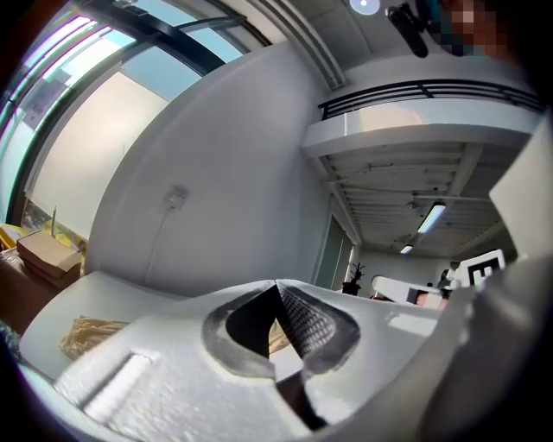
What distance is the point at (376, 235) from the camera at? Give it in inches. 141.3 in.
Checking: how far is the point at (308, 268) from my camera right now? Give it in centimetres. 172.9 cm.
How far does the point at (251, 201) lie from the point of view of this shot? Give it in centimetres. 99.8 cm.
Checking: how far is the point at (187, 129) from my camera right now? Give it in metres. 0.611 m.
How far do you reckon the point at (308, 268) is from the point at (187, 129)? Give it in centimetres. 193.2 cm.
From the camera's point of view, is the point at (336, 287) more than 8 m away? No.
